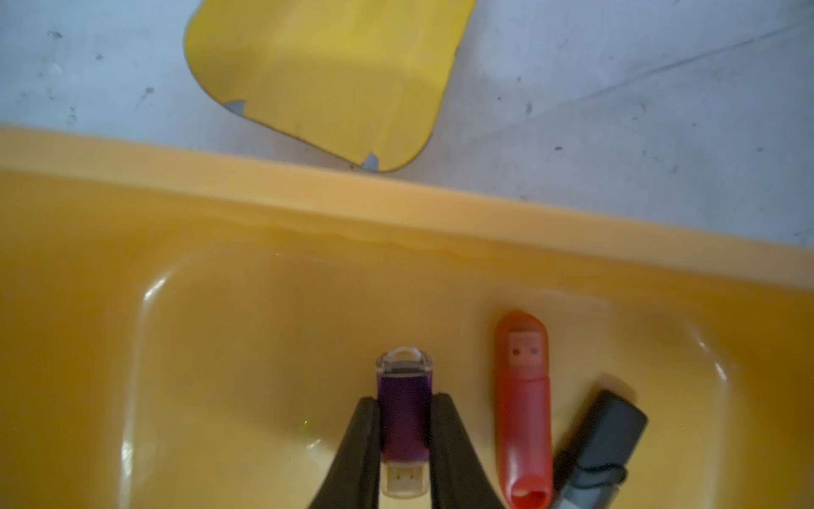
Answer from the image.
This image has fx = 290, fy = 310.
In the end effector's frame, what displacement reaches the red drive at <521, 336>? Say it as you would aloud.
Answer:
four centimetres right, two centimetres up, one centimetre forward
